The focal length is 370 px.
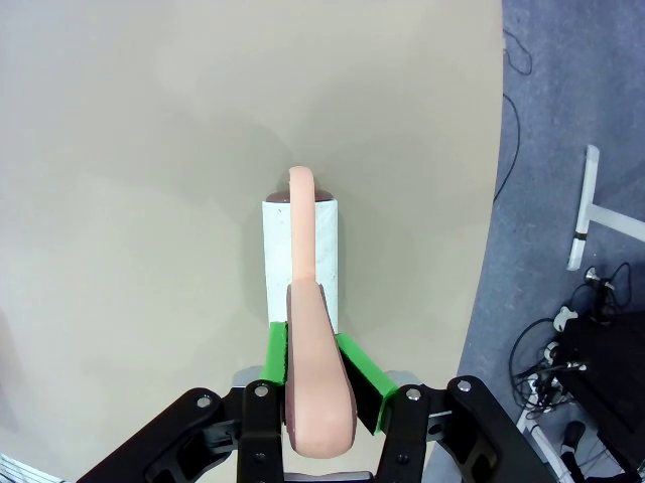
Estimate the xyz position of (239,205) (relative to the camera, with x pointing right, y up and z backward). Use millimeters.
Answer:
(-57, 28, -241)

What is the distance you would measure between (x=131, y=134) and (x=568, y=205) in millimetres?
1536

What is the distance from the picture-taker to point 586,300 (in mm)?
1381

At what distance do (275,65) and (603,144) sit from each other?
1592 mm

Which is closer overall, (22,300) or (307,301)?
(307,301)

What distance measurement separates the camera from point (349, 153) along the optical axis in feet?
0.764

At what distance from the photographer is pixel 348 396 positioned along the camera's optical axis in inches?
4.12

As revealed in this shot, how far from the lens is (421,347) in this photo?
11.00 inches

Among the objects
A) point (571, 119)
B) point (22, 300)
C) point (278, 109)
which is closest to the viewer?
point (278, 109)

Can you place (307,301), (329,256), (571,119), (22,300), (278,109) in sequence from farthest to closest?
1. (571,119)
2. (22,300)
3. (278,109)
4. (329,256)
5. (307,301)

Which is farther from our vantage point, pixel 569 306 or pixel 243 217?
pixel 569 306

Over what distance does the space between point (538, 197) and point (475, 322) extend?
1.838 feet

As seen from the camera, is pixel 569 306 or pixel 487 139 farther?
pixel 569 306

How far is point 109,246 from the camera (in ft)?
0.805

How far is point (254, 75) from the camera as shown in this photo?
216 mm

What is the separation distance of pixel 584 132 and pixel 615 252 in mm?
600

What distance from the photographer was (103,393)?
0.943ft

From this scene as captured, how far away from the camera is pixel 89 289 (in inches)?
10.06

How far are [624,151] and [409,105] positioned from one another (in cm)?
165.0

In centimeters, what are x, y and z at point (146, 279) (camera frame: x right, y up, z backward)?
(-13.4, -2.4, -25.4)

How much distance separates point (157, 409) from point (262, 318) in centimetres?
14.8

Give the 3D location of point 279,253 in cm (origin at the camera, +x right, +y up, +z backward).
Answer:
(-2.3, -0.3, -19.2)

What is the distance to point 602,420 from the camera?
92.8cm
